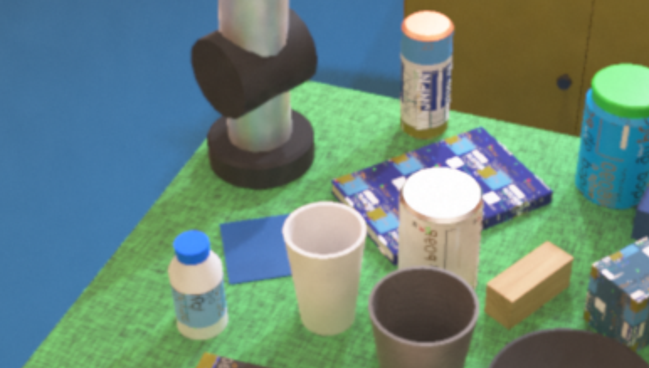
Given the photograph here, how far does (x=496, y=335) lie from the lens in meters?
1.000

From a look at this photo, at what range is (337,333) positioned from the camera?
1.006 m

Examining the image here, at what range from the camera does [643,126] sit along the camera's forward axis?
1.052m

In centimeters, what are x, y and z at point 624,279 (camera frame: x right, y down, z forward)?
(25.5, 8.1, 95.2)

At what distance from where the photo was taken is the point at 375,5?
2.898 m

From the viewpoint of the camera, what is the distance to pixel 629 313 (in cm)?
94.6

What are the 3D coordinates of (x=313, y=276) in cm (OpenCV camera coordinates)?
(-0.9, 7.9, 95.0)

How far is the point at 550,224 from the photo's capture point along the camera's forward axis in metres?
1.111

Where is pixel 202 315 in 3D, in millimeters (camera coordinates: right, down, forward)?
(-108, 116, 986)

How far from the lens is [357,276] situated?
972 mm

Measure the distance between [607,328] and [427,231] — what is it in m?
0.181

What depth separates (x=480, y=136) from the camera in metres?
1.199

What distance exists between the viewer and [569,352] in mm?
965
